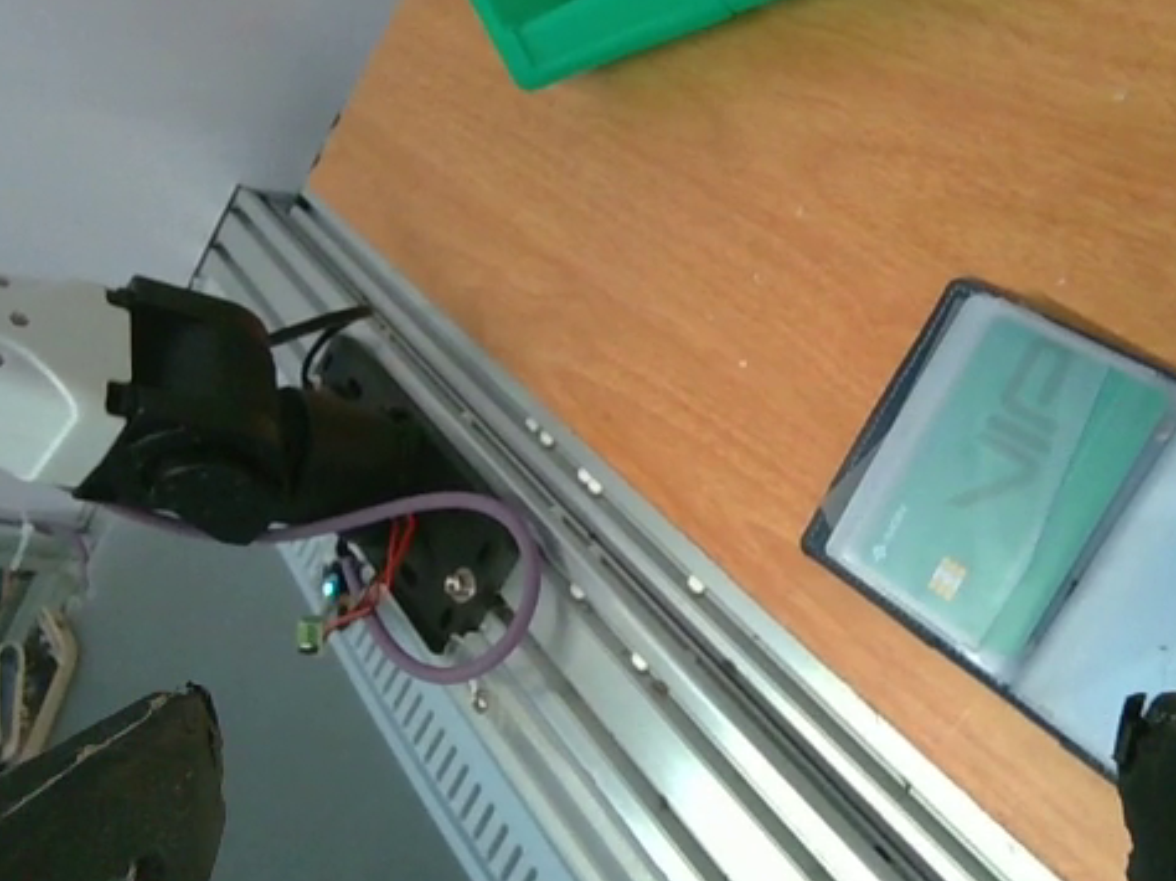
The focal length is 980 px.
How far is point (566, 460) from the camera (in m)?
0.419
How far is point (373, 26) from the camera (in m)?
0.679
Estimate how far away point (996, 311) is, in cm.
29.4
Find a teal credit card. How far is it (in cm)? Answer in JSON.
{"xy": [978, 532], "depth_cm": 28.2}
